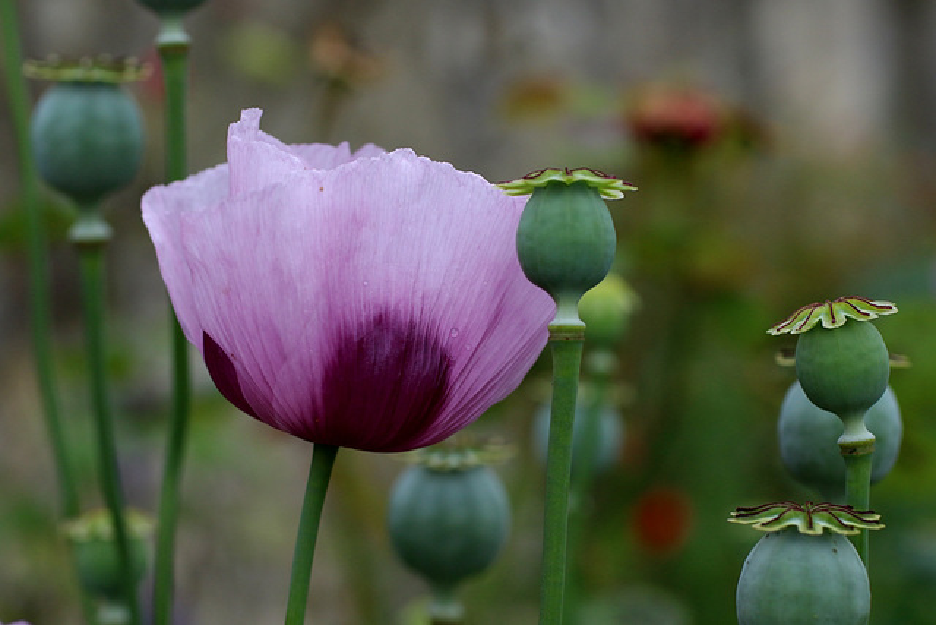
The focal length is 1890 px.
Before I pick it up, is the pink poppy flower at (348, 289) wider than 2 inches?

Yep

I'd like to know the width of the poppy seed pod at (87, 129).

1.3 inches

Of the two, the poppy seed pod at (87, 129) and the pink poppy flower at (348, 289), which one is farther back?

The poppy seed pod

